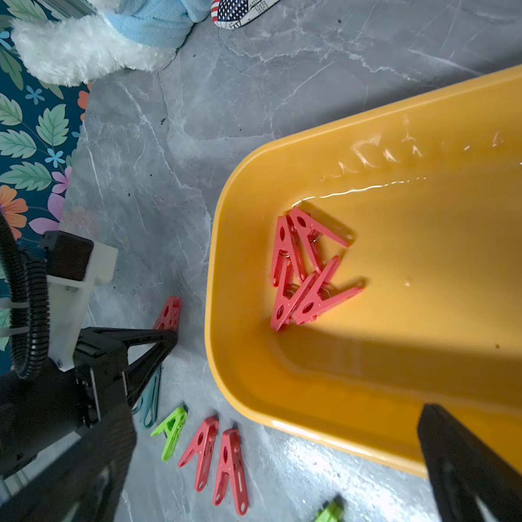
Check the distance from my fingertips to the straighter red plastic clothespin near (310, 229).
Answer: Something like 15.3 cm.
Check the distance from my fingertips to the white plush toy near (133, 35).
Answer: Something like 40.5 cm.
